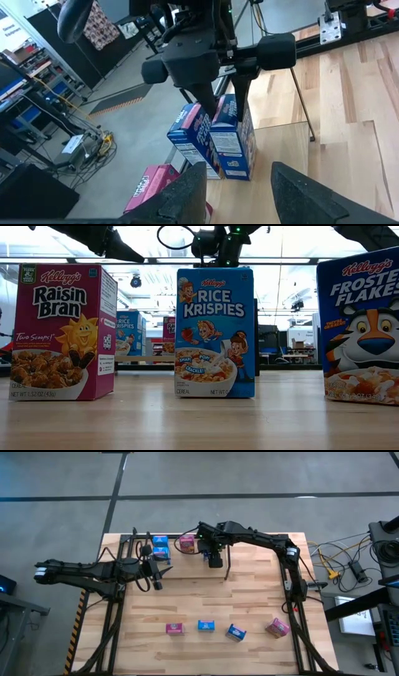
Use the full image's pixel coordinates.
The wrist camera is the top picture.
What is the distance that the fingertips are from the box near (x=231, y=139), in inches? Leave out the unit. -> 8.4
